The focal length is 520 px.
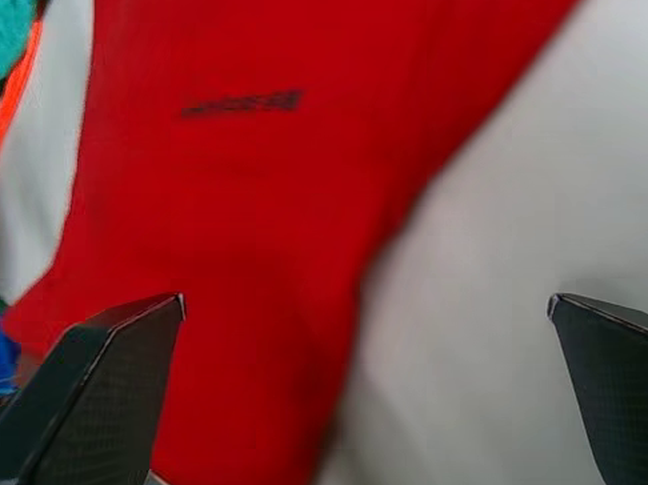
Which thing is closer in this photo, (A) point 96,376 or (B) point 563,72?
(A) point 96,376

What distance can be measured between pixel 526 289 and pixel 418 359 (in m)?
0.030

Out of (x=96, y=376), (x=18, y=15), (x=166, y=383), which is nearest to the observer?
(x=96, y=376)

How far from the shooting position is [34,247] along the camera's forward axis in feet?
1.180

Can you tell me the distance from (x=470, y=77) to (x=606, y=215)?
41mm

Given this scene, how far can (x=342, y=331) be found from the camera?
12.9 centimetres

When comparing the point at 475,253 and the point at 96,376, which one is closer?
the point at 96,376

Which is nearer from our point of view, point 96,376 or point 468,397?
point 96,376

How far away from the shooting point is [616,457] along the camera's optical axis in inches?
3.00

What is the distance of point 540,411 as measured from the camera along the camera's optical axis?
9.8 cm

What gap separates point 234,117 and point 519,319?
104 millimetres

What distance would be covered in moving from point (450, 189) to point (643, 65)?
43 millimetres

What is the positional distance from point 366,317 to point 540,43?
7.2cm

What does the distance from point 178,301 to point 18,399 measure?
1.59 inches

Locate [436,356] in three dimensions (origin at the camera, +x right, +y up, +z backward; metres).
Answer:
(0.025, -0.025, -0.116)

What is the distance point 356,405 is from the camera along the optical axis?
0.421 feet

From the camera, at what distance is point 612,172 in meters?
0.096

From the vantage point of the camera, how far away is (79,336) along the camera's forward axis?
2.86 inches

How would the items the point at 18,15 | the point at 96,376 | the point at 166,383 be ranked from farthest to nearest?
the point at 18,15, the point at 166,383, the point at 96,376

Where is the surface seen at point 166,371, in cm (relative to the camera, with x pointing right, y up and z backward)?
(-2.8, -2.3, -9.3)

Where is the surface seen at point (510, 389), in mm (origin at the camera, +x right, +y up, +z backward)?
(37, -30, -103)

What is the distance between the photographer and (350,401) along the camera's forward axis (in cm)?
12.9

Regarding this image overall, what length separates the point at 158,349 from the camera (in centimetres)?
8.8
